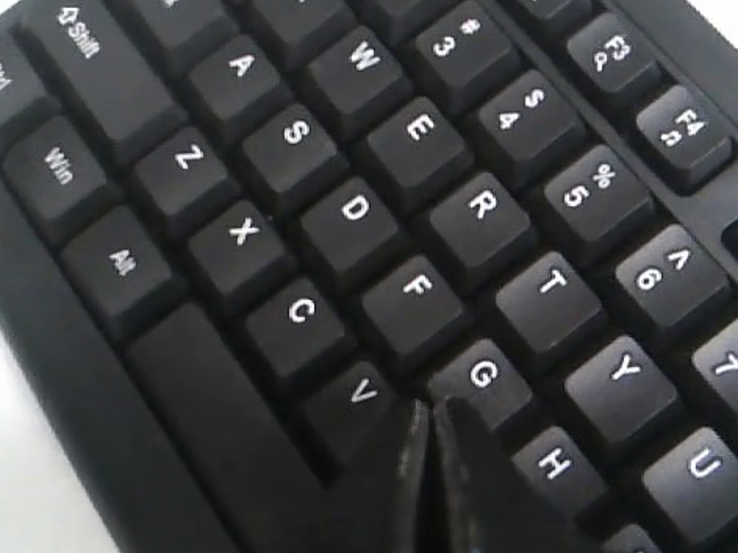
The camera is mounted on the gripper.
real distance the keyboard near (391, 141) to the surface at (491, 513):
8 cm.
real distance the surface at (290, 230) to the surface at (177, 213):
2 cm.
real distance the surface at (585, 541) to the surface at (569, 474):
5 cm.
